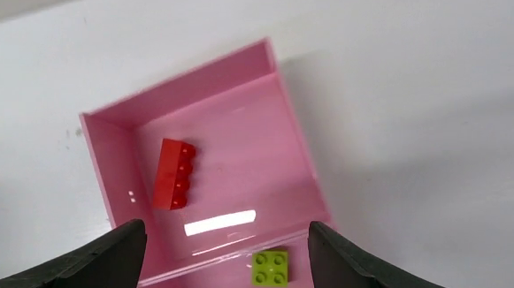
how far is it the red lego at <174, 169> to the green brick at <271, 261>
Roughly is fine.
That's roughly 117 mm.
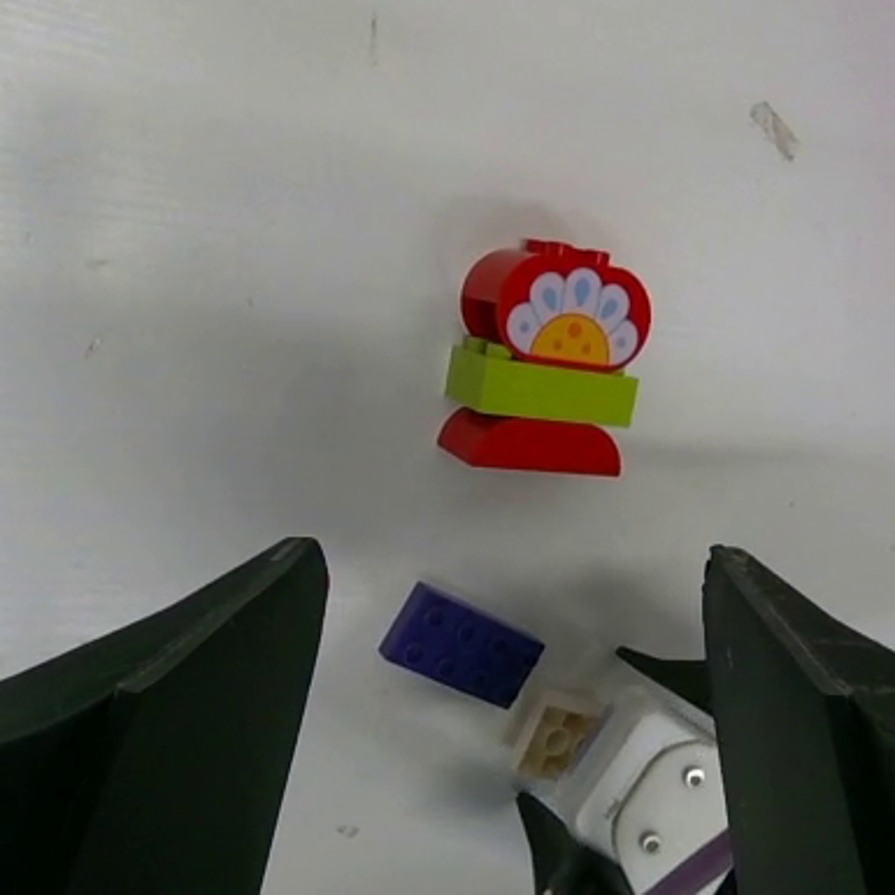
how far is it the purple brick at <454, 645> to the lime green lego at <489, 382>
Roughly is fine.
That's roughly 110 mm.
